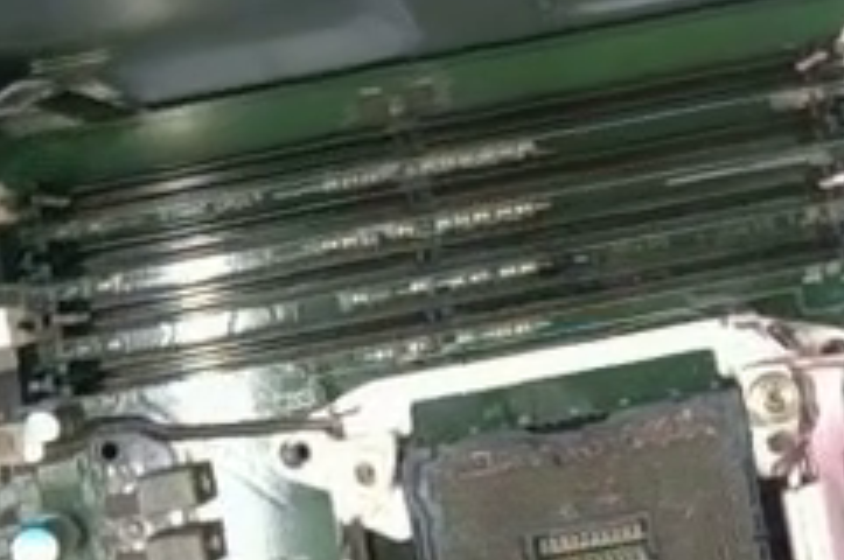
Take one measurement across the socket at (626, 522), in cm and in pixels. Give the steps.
Physical size: about 5.8 cm
Edges: (428, 557), (762, 499)
Size in the image = sqrt((762 - 428)^2 + (557 - 499)^2) = 339 px
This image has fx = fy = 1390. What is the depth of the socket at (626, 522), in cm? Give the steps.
Depth = focal length * physical size / size in the image = 1390 * 5.8 / 339 = 23.8 cm
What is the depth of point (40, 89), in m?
0.223
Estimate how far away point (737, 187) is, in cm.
23.7
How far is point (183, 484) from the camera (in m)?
0.234
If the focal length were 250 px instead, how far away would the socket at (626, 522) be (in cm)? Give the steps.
Depth = focal length * physical size / size in the image = 250 * 5.8 / 339 = 4.3 cm
